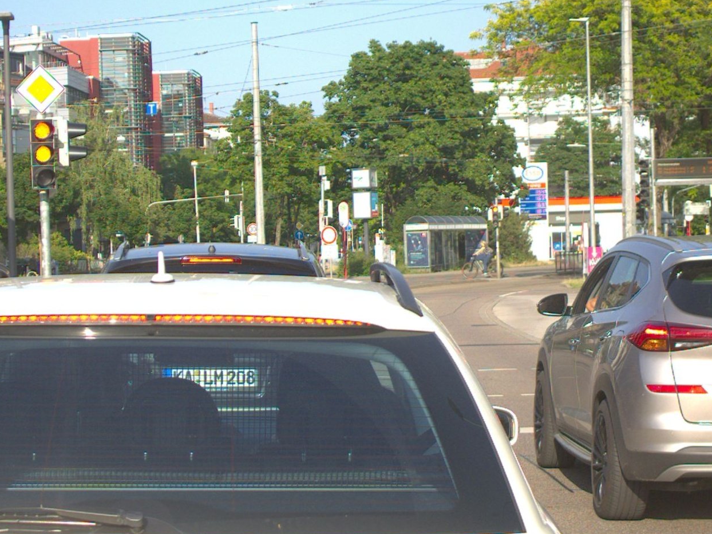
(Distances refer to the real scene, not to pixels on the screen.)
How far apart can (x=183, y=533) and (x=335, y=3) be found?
182 ft

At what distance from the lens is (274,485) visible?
3414mm

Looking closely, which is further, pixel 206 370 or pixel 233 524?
pixel 206 370

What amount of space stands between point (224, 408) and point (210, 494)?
18cm

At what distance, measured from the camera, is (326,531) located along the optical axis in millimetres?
3348

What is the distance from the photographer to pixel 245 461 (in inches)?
132

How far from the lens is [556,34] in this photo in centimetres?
7080

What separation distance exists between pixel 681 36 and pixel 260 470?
65.9m

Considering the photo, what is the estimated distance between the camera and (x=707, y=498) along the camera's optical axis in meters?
11.2

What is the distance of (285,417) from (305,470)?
158mm

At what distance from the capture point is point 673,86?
68313 mm

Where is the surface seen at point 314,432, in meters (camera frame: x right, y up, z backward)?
(-0.08, -0.31, -3.70)

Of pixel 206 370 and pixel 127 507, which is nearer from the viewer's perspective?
pixel 127 507

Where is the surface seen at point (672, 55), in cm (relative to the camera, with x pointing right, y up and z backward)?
(1109, 736, -6930)

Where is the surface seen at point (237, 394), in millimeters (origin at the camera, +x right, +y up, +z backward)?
(-216, -231, -3584)

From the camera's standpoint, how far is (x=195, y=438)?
4.23 meters

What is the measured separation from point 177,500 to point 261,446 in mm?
173

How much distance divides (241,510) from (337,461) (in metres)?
0.24

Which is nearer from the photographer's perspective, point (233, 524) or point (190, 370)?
point (233, 524)

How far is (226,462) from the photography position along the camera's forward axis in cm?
346

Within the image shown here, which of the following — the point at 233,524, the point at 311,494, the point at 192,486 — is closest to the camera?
the point at 233,524

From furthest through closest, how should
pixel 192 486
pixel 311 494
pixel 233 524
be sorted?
pixel 311 494 > pixel 192 486 > pixel 233 524

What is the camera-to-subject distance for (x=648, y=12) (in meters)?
67.1
